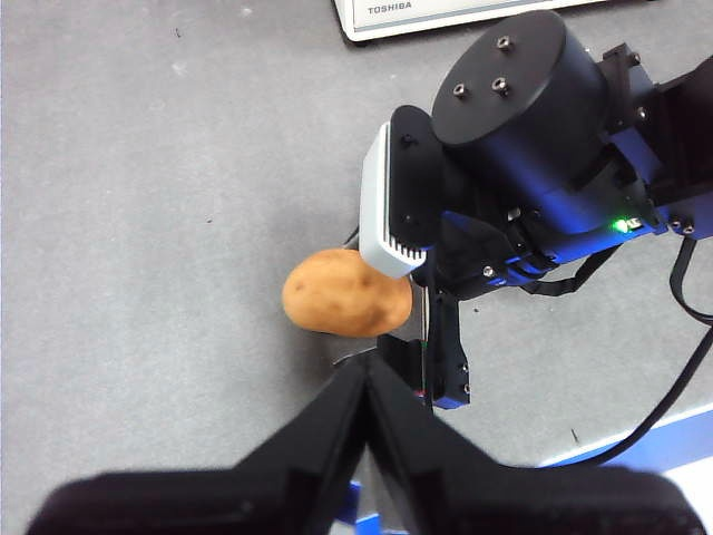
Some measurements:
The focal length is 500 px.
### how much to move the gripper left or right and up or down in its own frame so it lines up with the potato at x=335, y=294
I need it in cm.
1.8 centimeters left, then 4.9 centimeters down

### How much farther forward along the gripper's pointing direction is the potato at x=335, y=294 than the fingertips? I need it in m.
Approximately 0.170 meters

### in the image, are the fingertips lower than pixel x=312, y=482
No

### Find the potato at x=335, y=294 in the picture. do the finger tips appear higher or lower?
Lower

